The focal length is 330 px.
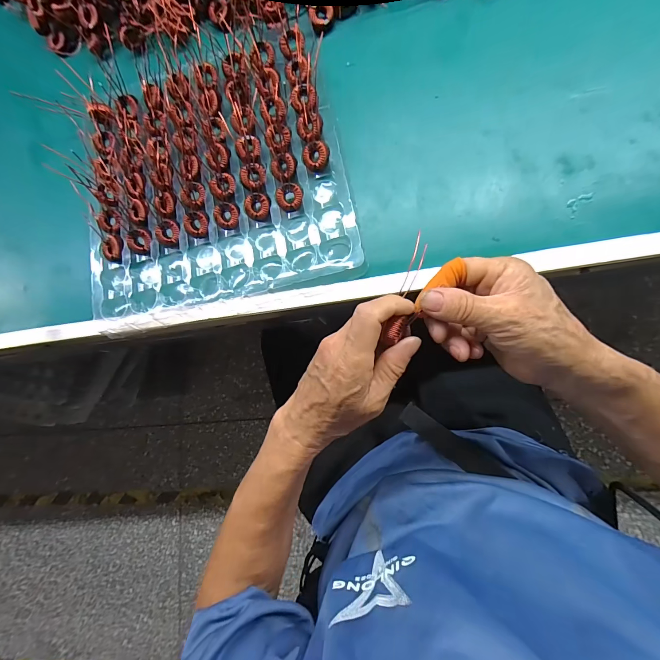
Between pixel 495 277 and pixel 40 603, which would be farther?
pixel 40 603

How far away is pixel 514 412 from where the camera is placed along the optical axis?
371mm

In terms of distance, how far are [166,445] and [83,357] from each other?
478 mm

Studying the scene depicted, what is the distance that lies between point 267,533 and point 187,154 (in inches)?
15.25

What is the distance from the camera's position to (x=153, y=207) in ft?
1.16

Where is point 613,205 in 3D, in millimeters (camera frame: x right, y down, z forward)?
(242, -106, 277)

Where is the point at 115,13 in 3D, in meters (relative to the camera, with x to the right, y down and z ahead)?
(-0.259, -0.381, 0.392)

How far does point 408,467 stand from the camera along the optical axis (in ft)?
1.22

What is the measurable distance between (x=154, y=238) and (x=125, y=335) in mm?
108

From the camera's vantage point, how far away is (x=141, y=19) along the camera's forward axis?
1.264 feet

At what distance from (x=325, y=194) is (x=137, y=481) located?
46.37 inches

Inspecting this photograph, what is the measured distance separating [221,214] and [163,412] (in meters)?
0.97

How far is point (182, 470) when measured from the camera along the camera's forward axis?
3.505ft

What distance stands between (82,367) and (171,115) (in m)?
0.64

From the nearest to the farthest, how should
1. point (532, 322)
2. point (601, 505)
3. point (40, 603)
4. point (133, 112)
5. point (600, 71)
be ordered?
point (532, 322) → point (600, 71) → point (601, 505) → point (133, 112) → point (40, 603)

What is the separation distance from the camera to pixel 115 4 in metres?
0.39

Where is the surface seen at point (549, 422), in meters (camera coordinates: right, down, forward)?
(0.250, 0.105, 0.371)

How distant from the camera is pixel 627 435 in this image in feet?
0.81

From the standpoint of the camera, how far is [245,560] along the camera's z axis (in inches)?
10.99

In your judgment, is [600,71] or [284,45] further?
[284,45]

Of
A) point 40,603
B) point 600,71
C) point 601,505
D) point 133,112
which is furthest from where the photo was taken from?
point 40,603

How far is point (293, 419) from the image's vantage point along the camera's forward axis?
264mm

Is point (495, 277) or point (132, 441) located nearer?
point (495, 277)
